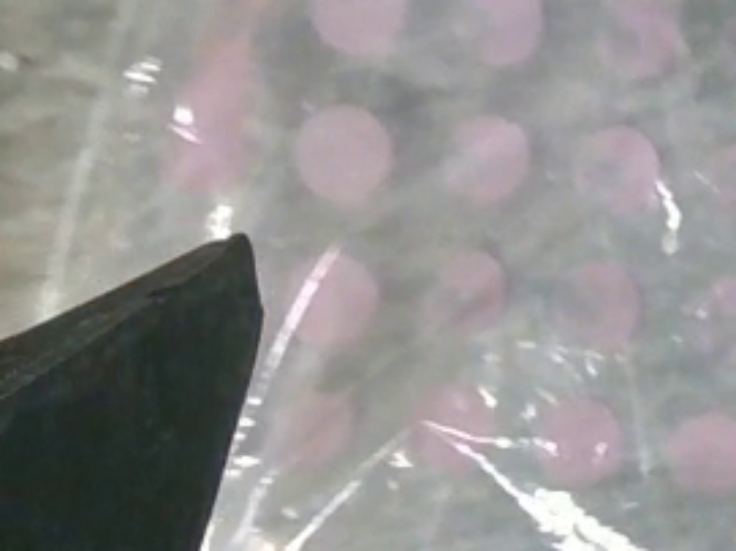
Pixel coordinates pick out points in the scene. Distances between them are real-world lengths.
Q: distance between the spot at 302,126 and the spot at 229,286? around 214 millimeters
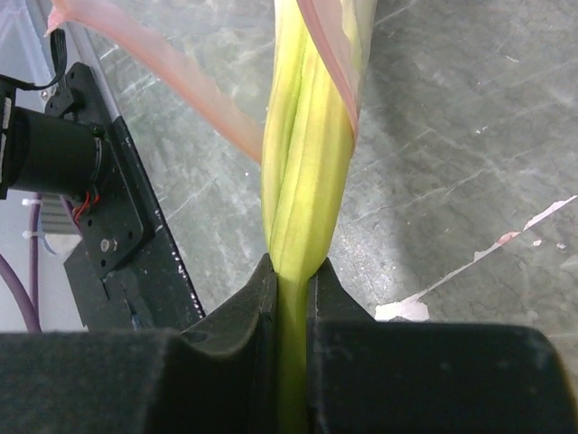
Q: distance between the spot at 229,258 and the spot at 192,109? around 117 millimeters
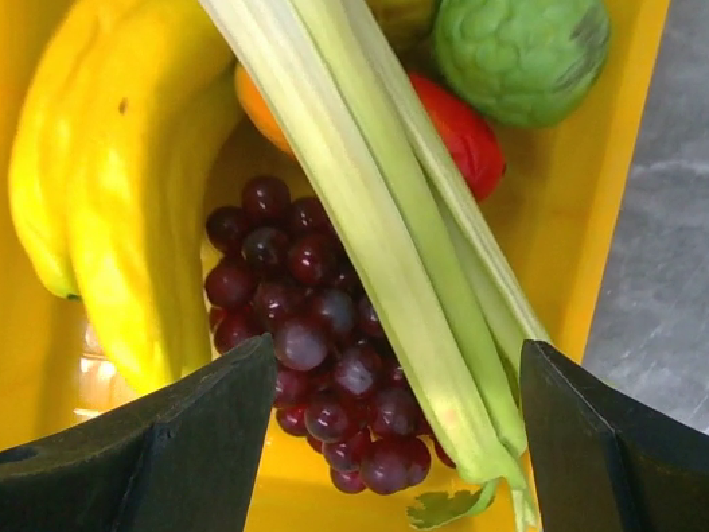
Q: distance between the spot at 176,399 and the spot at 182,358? around 96 millimeters
